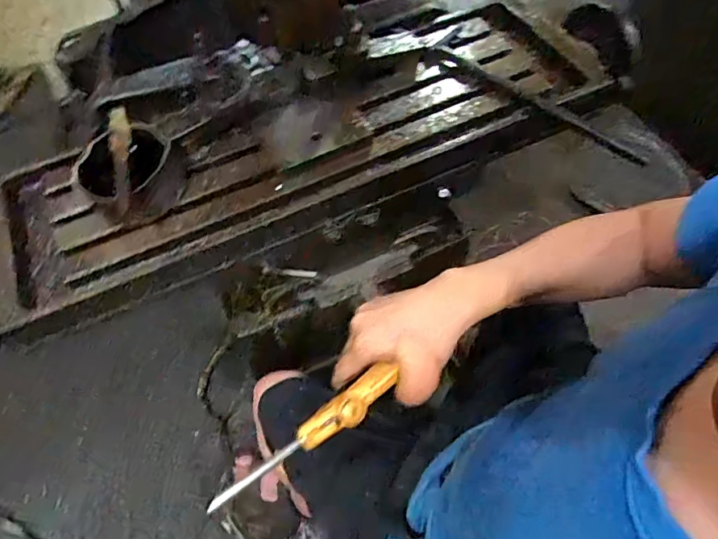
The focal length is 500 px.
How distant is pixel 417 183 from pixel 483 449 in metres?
0.358

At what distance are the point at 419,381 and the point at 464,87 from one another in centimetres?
47.2

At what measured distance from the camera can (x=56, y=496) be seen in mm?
1242

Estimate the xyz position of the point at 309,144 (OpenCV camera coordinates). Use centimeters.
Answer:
(-6.5, -16.1, 65.2)

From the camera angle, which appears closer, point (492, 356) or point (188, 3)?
point (492, 356)

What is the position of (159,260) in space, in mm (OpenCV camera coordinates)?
(-230, -10, 575)

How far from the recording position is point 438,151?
2.081 feet

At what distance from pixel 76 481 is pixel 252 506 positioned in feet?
1.845

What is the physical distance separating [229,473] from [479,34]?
0.940 m

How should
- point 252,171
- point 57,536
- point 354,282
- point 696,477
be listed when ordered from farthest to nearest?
1. point 57,536
2. point 354,282
3. point 252,171
4. point 696,477

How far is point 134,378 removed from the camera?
4.443 ft

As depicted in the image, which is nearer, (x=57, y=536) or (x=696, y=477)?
(x=696, y=477)

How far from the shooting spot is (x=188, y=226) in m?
0.594

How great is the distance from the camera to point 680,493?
19.8cm

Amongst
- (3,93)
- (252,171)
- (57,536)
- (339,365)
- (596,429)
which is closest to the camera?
(596,429)

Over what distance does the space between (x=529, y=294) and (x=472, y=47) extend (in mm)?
462

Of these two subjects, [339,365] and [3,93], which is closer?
[339,365]

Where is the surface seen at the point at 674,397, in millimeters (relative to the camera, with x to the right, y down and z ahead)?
(145, 59, 231)

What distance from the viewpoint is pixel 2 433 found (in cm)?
125.8

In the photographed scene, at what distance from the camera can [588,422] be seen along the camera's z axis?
28.8cm

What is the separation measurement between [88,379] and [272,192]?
1.009 meters

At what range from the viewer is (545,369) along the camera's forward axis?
67.4 centimetres

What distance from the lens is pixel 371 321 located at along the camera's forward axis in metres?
0.397
